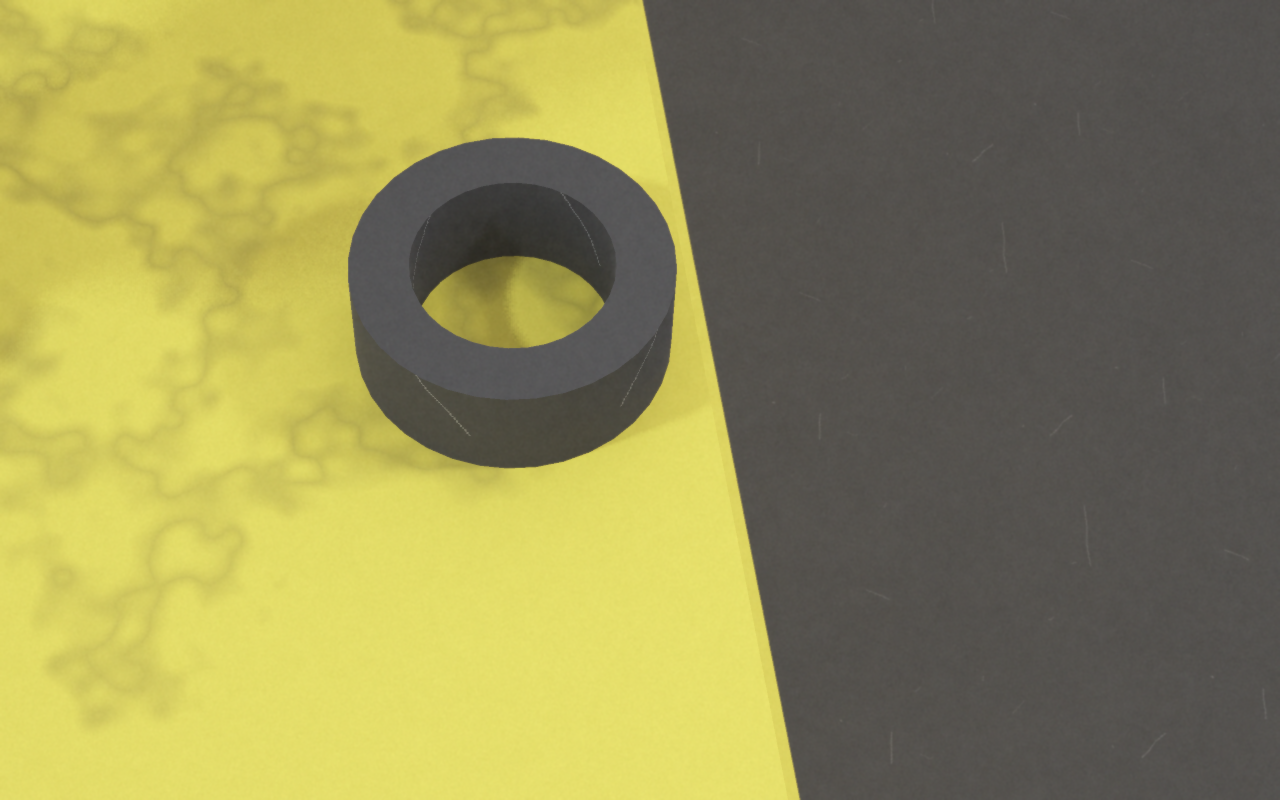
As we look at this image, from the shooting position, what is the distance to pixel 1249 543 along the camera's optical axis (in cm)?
112.4

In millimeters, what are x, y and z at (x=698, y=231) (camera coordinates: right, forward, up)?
(30, 1216, 85)

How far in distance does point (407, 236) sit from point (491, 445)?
0.116 ft

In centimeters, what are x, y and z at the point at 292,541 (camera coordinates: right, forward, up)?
(-5.3, 36.4, -2.1)

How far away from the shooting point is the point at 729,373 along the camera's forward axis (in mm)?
1168

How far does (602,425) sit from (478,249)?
0.04 meters

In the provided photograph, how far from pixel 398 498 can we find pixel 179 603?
0.120 ft

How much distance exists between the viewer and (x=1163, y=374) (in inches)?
46.32

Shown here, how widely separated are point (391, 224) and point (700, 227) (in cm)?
84.8

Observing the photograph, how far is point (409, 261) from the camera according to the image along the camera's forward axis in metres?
0.37

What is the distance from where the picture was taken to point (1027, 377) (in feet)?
3.85

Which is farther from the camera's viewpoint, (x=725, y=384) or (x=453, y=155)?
(x=725, y=384)

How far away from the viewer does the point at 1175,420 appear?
3.811 ft

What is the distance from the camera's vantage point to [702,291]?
47.06 inches

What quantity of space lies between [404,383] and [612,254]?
3.9 cm

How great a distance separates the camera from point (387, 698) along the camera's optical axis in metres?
0.35

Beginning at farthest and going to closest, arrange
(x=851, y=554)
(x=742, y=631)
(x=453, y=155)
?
(x=851, y=554) → (x=453, y=155) → (x=742, y=631)

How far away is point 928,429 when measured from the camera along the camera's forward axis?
115.4 centimetres

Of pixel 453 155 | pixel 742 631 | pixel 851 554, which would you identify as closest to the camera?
pixel 742 631

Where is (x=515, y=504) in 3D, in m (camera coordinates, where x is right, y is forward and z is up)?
(-0.019, 0.369, -0.016)

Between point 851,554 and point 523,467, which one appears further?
point 851,554

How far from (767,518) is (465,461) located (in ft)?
2.48
